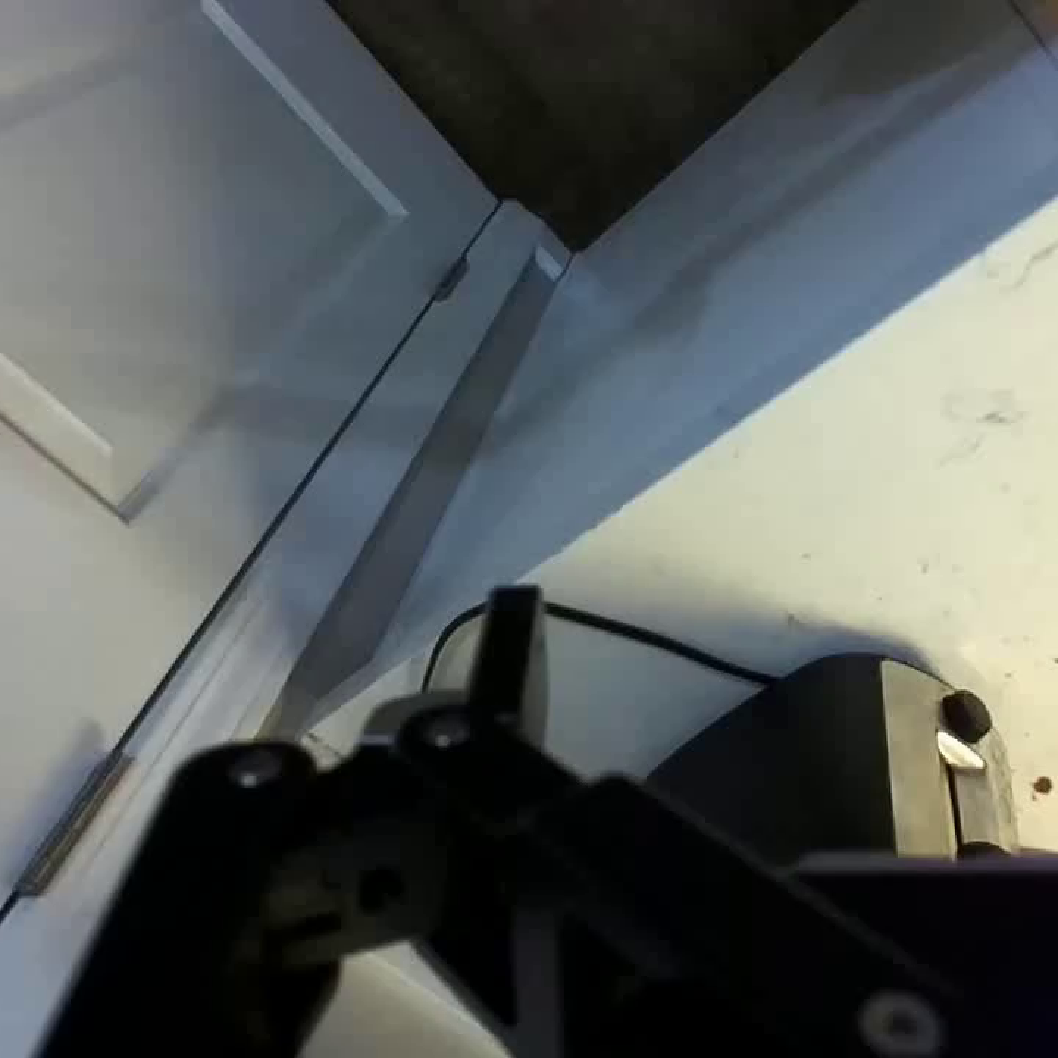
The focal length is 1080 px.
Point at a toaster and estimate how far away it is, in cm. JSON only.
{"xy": [813, 766], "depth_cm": 55.5}
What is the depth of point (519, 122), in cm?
140.3
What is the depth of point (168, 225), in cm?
91.6
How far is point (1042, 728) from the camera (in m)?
0.643
